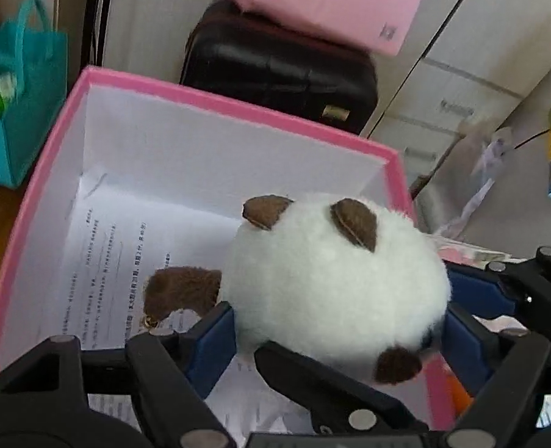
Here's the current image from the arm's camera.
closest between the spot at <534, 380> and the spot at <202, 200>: spot at <534, 380>
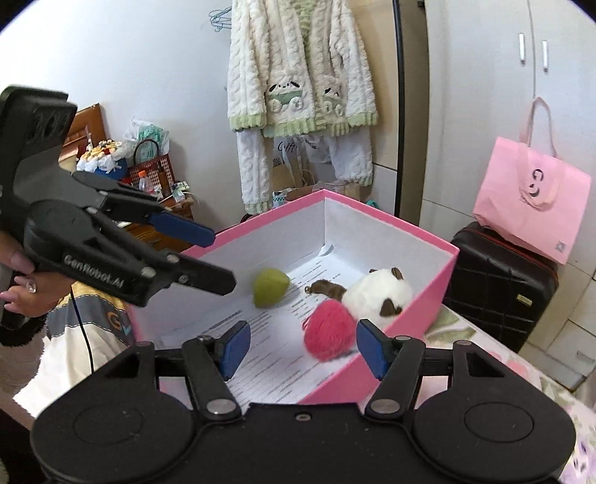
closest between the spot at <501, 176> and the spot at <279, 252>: spot at <279, 252>
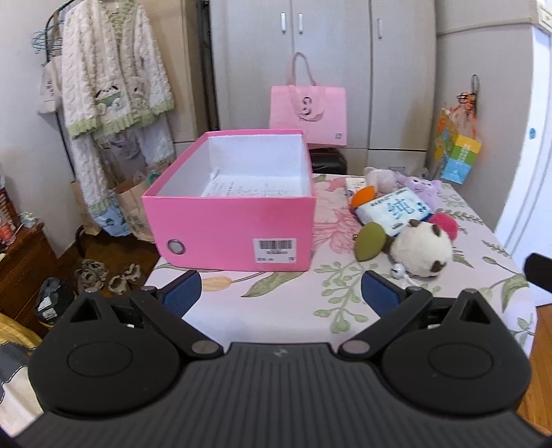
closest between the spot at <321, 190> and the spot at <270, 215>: spot at <270, 215>
